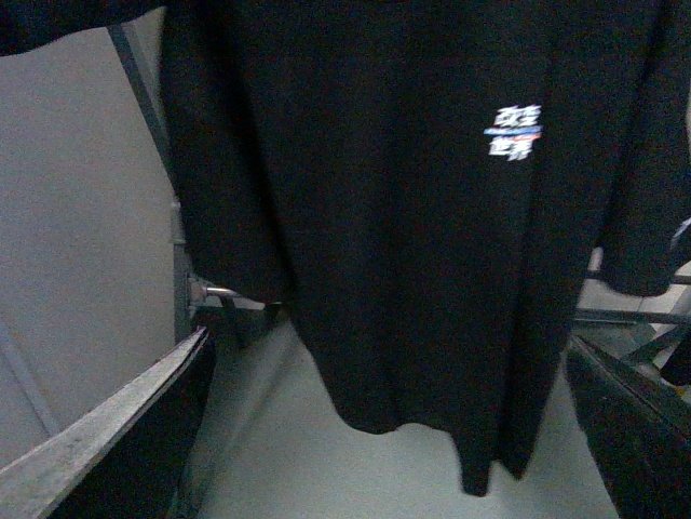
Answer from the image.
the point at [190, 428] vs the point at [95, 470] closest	The point at [95, 470]
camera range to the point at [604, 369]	87 mm
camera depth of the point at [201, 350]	91 mm
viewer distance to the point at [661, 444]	73 mm
